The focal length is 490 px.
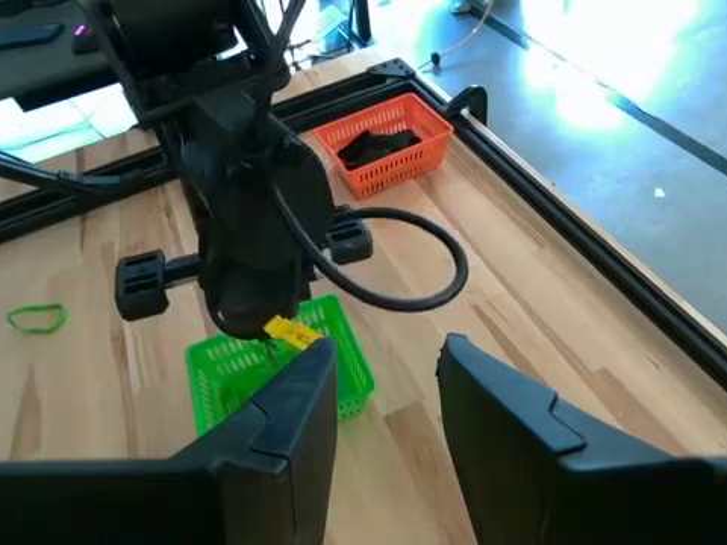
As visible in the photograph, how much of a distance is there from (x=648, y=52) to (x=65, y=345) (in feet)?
8.908

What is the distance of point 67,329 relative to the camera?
1.828ft

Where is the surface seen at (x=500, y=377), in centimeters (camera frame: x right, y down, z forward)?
(2.3, 1.7, 8.2)

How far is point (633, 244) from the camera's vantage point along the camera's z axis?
1623 millimetres

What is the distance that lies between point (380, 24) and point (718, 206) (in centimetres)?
202.5

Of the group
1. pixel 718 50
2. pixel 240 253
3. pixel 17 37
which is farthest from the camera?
pixel 718 50

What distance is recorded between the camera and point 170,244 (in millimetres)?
629

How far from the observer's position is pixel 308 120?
749mm

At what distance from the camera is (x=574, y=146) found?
1976 millimetres

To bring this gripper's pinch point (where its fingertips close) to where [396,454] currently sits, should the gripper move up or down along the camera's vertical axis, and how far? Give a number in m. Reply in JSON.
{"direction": "down", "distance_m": 0.140}

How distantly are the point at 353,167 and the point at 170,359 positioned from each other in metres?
0.331

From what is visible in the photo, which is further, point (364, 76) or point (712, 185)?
point (712, 185)

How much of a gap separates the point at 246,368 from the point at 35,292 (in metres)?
0.325

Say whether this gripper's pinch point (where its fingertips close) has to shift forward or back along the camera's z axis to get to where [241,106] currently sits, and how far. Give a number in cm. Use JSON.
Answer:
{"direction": "forward", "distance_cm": 11.6}

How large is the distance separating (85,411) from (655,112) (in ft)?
7.553

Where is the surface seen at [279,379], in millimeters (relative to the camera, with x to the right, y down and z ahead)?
(-14, 17, 80)

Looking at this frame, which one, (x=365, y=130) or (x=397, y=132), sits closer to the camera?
(x=365, y=130)

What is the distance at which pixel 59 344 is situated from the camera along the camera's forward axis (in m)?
0.545

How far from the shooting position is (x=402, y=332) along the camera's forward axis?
19.93 inches

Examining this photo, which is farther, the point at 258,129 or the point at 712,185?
the point at 712,185

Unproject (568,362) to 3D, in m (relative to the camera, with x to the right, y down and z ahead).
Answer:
(0.190, 0.084, 0.463)

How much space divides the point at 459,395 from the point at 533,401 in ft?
0.056

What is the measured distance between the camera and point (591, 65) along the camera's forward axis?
92.26 inches

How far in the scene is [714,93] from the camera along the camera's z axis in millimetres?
2086

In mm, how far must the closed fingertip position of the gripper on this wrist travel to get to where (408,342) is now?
393

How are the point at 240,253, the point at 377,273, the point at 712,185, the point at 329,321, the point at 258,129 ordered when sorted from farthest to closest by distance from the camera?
the point at 712,185, the point at 377,273, the point at 329,321, the point at 240,253, the point at 258,129

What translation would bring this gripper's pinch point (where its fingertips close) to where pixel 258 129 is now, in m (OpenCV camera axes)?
(-0.053, -0.081, 0.104)
